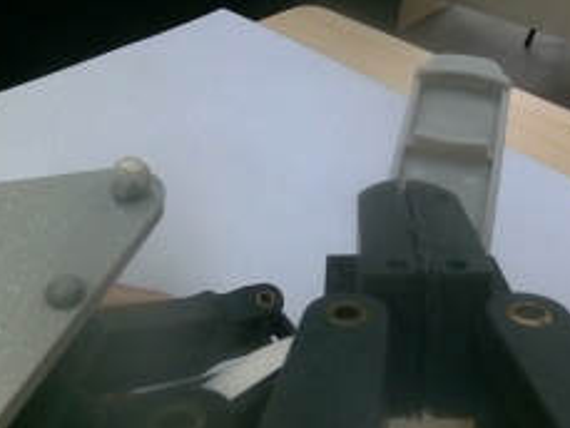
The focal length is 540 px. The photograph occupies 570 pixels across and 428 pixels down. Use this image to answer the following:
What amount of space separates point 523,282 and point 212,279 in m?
0.148

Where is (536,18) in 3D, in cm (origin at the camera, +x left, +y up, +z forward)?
(-65.0, 50.6, 130.9)

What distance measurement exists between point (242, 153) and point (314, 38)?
0.661ft

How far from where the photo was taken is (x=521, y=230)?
269mm

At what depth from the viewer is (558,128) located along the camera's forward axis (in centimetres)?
36.7

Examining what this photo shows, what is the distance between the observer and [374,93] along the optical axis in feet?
1.222

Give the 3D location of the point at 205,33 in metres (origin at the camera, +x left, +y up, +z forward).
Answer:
(0.065, 0.150, 0.456)

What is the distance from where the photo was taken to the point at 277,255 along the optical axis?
0.271 metres

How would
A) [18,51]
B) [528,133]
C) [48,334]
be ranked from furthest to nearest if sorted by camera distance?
1. [18,51]
2. [528,133]
3. [48,334]

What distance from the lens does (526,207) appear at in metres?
0.280

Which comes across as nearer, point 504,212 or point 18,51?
point 504,212

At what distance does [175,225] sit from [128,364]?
176mm

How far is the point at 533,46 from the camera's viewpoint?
1768 millimetres

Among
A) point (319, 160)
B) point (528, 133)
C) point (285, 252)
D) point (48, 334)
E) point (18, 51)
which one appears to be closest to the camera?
point (48, 334)

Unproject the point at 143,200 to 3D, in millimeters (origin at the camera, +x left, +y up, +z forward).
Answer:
(20, 2, 80)

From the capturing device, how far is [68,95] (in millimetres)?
394

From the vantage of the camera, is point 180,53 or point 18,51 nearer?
point 180,53

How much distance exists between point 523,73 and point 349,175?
5.228 ft

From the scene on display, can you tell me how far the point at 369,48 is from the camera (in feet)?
1.529

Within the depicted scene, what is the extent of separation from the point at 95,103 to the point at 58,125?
0.031 m

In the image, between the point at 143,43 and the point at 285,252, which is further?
the point at 143,43

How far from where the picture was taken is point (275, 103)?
1.218 feet

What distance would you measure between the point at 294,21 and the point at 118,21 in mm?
360
